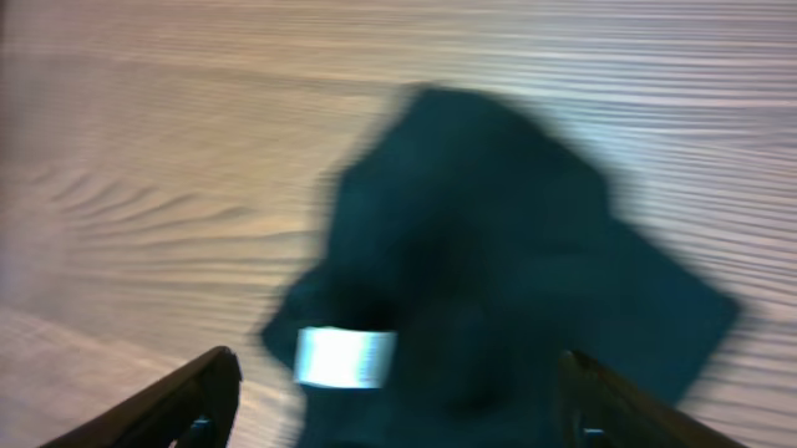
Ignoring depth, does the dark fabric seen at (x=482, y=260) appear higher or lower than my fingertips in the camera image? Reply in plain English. The dark fabric seen at (x=482, y=260) is higher in the camera image.
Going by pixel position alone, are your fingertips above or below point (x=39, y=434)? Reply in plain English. The fingertips appear above point (x=39, y=434) in the 2D image.
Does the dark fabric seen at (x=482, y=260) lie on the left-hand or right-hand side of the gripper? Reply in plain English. To center on the dark fabric, the arm must translate right.
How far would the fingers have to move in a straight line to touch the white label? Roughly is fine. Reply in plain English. The white label lies roughly 17 cm from the fingertips.
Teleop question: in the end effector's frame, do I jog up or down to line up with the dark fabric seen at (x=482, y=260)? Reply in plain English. In the gripper's frame, the vertical direction toward the dark fabric seen at (x=482, y=260) is down.
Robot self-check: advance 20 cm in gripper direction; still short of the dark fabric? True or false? False
